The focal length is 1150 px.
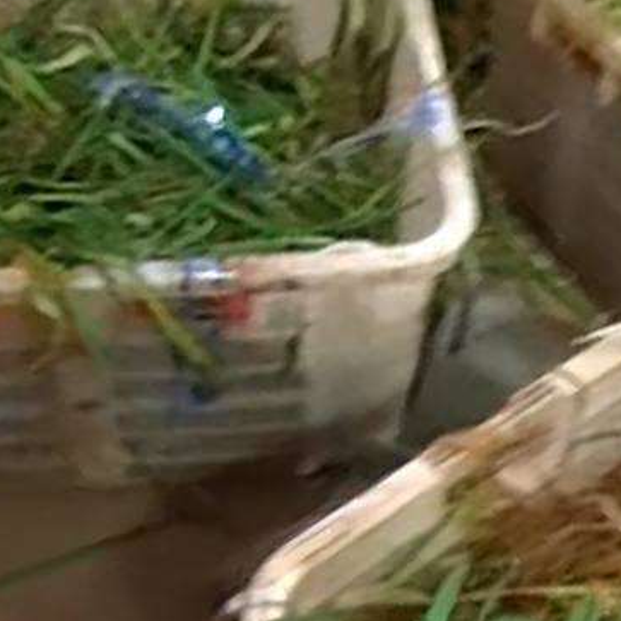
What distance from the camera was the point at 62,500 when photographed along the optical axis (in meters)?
1.201

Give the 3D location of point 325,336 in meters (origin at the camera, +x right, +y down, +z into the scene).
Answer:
(0.014, 0.023, 1.057)

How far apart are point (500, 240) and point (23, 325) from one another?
2.293 ft

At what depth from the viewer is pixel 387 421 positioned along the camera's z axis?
1164mm

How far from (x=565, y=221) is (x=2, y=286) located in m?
0.802

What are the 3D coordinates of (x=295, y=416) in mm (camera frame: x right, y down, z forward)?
(-16, 105, 1147)

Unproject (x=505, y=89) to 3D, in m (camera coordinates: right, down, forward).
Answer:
(0.254, -0.289, 1.531)

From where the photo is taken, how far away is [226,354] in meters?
1.058

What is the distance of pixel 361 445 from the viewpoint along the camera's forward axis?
118.5cm

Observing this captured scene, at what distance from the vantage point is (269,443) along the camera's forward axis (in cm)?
117.9

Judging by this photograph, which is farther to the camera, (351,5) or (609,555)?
(351,5)

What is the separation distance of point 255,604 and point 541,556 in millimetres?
269

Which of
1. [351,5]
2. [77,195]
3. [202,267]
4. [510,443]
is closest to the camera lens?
[510,443]

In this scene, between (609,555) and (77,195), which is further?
(77,195)

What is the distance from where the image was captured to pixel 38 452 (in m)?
1.144

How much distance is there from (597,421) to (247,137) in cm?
47.2

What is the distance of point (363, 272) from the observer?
92.8 cm

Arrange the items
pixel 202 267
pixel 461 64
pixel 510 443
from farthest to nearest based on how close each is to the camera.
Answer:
pixel 461 64 > pixel 202 267 > pixel 510 443

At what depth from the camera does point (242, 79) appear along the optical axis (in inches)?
54.56

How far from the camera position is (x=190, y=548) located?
1.128 metres

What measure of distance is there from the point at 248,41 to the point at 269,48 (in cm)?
2.6

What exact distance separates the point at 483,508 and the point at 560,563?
0.259ft

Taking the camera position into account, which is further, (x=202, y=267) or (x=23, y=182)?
(x=23, y=182)
